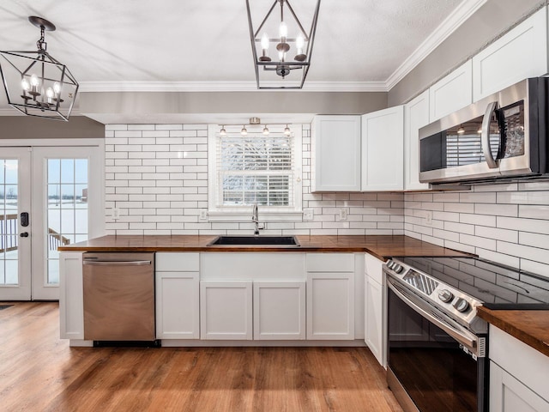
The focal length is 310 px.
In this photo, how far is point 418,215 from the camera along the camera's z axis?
2980mm

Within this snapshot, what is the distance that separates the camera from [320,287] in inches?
103

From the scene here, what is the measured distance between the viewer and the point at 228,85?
9.76 ft

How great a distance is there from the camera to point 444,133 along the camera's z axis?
1.76 meters

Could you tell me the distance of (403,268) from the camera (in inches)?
74.3

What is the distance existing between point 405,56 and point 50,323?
13.8 ft

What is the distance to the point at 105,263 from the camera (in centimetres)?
259

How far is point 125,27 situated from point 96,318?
2276mm

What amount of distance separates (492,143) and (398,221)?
6.79ft

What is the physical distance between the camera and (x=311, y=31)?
1.36m

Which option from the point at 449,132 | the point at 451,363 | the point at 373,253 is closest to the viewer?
the point at 451,363

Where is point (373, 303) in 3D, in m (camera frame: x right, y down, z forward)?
(0.76, 0.75, 2.38)

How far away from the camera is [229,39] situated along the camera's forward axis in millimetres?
2207

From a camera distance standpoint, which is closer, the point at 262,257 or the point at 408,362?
the point at 408,362

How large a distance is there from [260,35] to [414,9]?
1.00 metres

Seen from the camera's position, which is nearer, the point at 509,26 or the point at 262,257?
the point at 509,26

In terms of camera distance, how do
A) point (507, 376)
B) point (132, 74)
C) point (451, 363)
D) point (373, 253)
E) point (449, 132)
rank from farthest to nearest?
point (132, 74), point (373, 253), point (449, 132), point (451, 363), point (507, 376)

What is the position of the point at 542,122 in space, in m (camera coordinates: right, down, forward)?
(1.00, -0.31, 1.15)

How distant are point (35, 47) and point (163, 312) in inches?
90.6

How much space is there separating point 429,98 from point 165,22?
1.88 meters

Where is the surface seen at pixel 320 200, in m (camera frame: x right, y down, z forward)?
(0.50, -0.06, 3.33)

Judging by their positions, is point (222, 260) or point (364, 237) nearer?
point (222, 260)

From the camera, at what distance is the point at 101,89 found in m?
2.98
